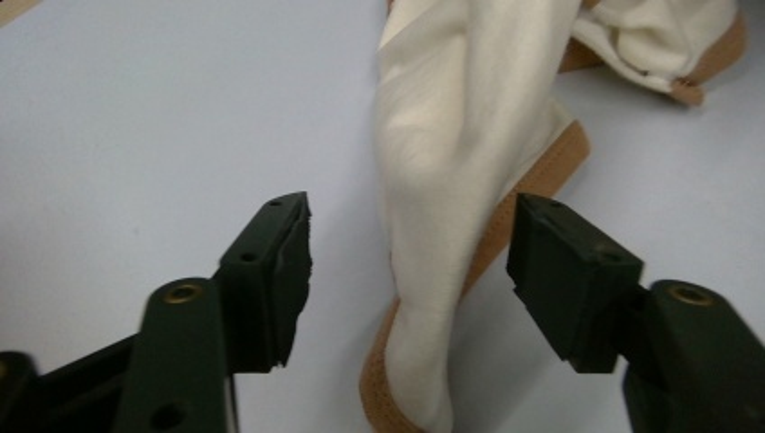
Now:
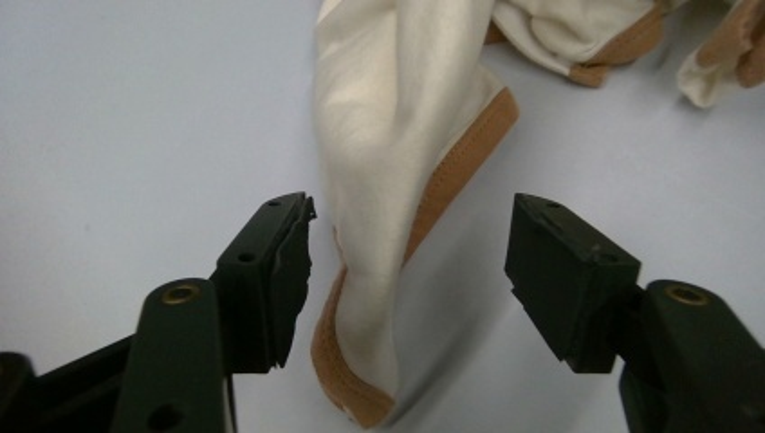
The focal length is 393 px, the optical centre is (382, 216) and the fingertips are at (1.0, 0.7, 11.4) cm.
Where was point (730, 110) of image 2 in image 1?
out of view
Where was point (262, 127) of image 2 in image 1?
[317, 142]
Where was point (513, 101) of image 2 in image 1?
[584, 135]
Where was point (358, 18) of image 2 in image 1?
[422, 43]
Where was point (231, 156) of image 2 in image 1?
[284, 169]
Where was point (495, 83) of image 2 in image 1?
[564, 116]
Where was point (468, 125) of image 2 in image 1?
[536, 157]
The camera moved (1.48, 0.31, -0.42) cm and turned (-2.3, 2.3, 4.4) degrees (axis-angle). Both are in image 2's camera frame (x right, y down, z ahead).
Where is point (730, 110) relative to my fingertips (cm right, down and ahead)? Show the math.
Same point in image 1: out of view, so can't triangulate
Depth by eye ~ 13.8 cm
Right of the camera = (x - centre x) * depth / focal length = (730 - 382) * 13.8 / 393 = 12.2 cm
Down from the camera = (y - centre y) * depth / focal length = (110 - 216) * 13.8 / 393 = -3.7 cm
From the fingertips = (right, down, depth) - fingertips = (12.2, -3.7, 13.8) - (1.0, 0.7, 11.4) = (11.2, -4.4, 2.4) cm
If I closed now, would that point be between the fingertips? no
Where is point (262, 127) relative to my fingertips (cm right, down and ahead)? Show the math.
Same point in image 1: (317, 142)
Lens distortion: small
With the camera's turn undone = (317, 142) rotated by (2.3, -2.3, -4.4) degrees = (294, 131)
Shift in x = 294 - 262 = 32 px
Pixels from centre = 294 - 382 = -88 px
Depth = (focal length * move right - pixels from centre * move ahead) / shift = (393 * 1.48 - (-88) * (-0.42)) / 32 = (581.64 - 36.96) / 32 = 544.68 / 32 = 17.0 cm
Right of the camera = (x - centre x) * depth / focal length = (262 - 382) * 17.0 / 393 = -5.2 cm
Down from the camera = (y - centre y) * depth / focal length = (127 - 216) * 17.0 / 393 = -3.8 cm
From the fingertips = (right, down, depth) - fingertips = (-5.2, -3.8, 17.0) - (1.0, 0.7, 11.4) = (-6.2, -4.5, 5.6) cm
If I closed now, would that point be between the fingertips? no
